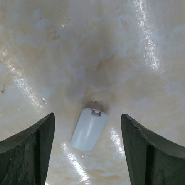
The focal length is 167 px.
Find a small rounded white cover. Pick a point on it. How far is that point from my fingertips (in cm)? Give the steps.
Where the fingertips would meet: at (87, 116), depth: about 14.9 cm
Small rounded white cover: at (89, 129), depth: about 17.9 cm
Ahead = object depth - fingertip depth = 17.9 - 14.9 = 3.0 cm
Right of the fingertips: about 0.1 cm
Down from the fingertips: about 1.8 cm
Straight-line distance = sqrt(ahead^2 + right^2 + down^2) = sqrt(3.0^2 + 0.1^2 + 1.8^2) = 3.5 cm
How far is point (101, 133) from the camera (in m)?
0.188
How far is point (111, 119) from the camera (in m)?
0.179
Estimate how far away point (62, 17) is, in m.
0.134
